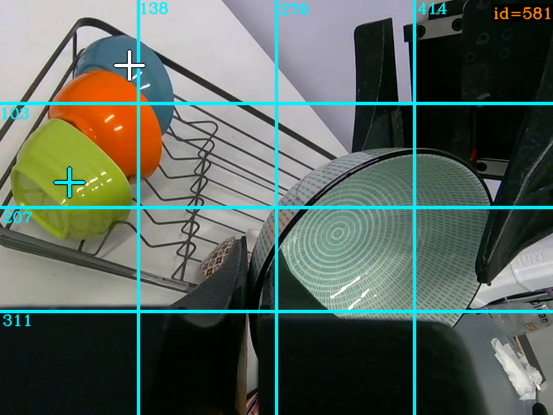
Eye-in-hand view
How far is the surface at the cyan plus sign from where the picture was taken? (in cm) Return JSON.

{"estimate_cm": 26.0}

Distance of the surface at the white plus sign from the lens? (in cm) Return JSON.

{"estimate_cm": 33.0}

